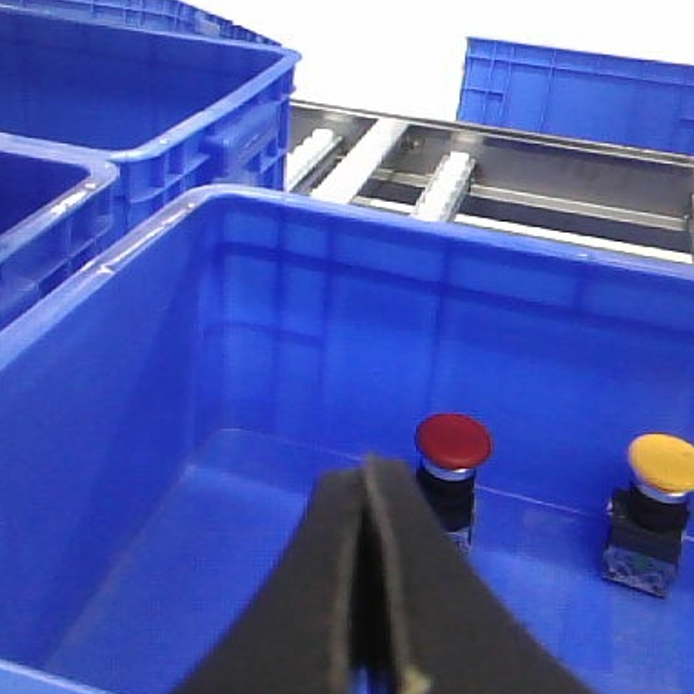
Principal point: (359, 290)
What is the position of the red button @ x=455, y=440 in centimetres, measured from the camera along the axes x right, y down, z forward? (4.6, 7.3, 43.1)
